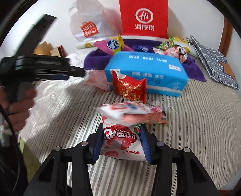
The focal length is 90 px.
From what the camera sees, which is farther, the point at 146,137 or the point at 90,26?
the point at 90,26

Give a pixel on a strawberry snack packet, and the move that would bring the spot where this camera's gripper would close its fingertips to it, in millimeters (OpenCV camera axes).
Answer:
(120, 138), offset (-3, 3, -33)

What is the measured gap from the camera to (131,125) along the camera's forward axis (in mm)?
100

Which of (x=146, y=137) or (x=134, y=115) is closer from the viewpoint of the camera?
(x=146, y=137)

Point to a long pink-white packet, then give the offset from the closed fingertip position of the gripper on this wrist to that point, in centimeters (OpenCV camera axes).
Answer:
[131, 111], offset (0.9, -2.6, -2.0)

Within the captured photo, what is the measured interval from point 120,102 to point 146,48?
0.848ft

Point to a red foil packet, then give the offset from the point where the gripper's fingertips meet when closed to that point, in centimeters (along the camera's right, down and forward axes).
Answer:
(130, 88), offset (1.2, -5.9, 1.7)

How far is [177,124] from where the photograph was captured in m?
0.14

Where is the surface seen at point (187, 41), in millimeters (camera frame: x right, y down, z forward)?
(377, -351, 348)

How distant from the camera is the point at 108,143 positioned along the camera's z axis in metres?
0.10

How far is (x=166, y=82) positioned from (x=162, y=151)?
0.12 meters

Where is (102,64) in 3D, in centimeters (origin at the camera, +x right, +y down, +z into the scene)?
(-5.7, -10.8, 24.7)

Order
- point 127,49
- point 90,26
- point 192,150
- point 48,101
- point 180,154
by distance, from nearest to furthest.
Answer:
point 180,154 → point 192,150 → point 48,101 → point 127,49 → point 90,26

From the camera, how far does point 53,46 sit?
0.58 m

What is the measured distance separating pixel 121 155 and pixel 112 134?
0.03 meters

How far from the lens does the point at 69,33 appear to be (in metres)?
0.48

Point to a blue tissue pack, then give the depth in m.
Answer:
(147, 71), 0.146 m

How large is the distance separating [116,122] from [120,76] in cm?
8.4

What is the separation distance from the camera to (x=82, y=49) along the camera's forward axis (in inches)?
16.68

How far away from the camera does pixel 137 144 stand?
0.10 meters

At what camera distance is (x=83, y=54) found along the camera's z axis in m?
0.37
